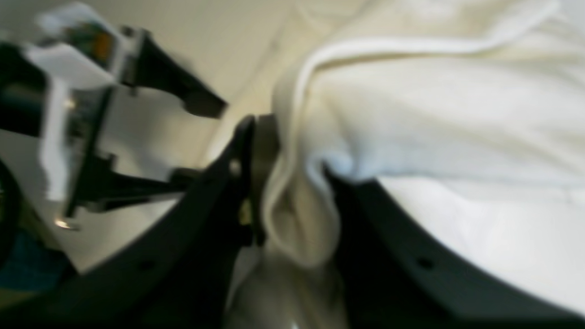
1. the depth at the surface at <558, 222>?
Options: 113 mm | 172 mm
172 mm
2. Depth check: is the surface at <136, 3> in front of the surface at <22, 39> from the camera's point of view?
Options: No | Yes
Yes
3. Is the surface at <186, 243> less than 40 mm away from where the picture was taken?
Options: Yes | No
No
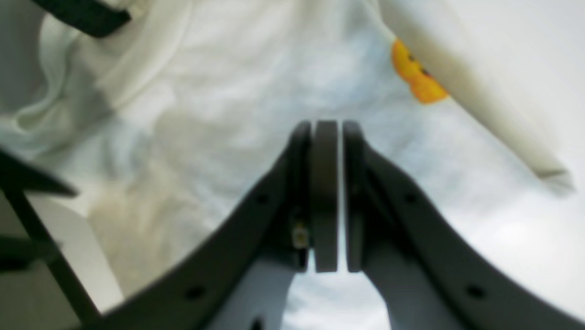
4. the depth at the surface at <186, 89>?
Options: 287 mm | 184 mm | 118 mm
184 mm
5. Depth check: is the surface at <118, 238> in front of the surface at <365, 94> from the camera's point of view?
Options: Yes | No
No
6. Is the surface at <342, 81> less than 70 mm away from where the picture was taken?
Options: No | Yes
No
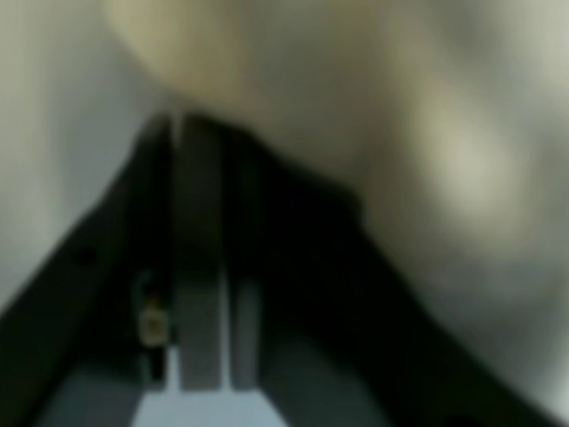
7. the depth at the surface at <97, 270>?
Options: 41 mm | 21 mm | 157 mm | 80 mm
80 mm
8. Depth check: is the surface at <369, 402> in front of the surface at <173, 308> from the camera's point of view?
Options: No | Yes
Yes
9. Is the surface at <15, 26> less than 60 mm away from where the picture was taken?
Options: Yes | No
No
